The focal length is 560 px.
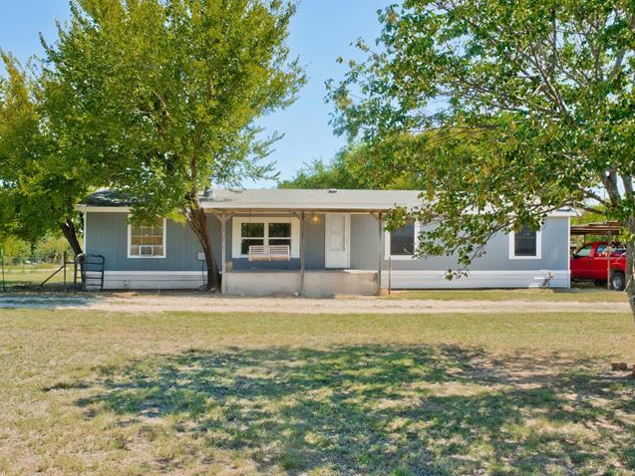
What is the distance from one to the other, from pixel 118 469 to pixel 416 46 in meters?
5.70

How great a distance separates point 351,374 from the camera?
21.6ft

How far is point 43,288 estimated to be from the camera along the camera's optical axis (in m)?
18.8

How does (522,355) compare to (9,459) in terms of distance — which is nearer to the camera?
(9,459)

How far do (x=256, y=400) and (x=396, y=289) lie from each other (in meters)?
13.7

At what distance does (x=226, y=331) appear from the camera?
9.90m

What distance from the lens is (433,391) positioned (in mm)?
5786

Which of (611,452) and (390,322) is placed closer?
(611,452)

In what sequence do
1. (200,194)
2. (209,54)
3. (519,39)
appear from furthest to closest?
(200,194) > (209,54) > (519,39)

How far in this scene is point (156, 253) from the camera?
61.4 ft

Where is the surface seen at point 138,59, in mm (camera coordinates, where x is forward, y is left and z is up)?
(14873, 4667, 4663)

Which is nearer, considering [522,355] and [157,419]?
[157,419]

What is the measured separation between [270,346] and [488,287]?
1244 centimetres

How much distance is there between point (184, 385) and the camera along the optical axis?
6.02m

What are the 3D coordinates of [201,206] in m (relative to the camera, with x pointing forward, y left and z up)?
(16.66, 3.40, 0.92)

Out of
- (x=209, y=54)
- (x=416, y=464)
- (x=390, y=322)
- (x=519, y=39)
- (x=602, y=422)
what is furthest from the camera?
(x=209, y=54)

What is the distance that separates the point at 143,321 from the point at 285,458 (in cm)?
783

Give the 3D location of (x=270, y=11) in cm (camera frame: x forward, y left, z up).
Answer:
(1666, 136, 667)

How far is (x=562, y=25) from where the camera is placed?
6656mm

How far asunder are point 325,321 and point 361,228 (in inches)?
309

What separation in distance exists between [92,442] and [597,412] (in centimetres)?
431

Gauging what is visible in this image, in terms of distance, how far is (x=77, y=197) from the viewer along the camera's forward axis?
18.4 meters

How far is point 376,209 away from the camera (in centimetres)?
1644
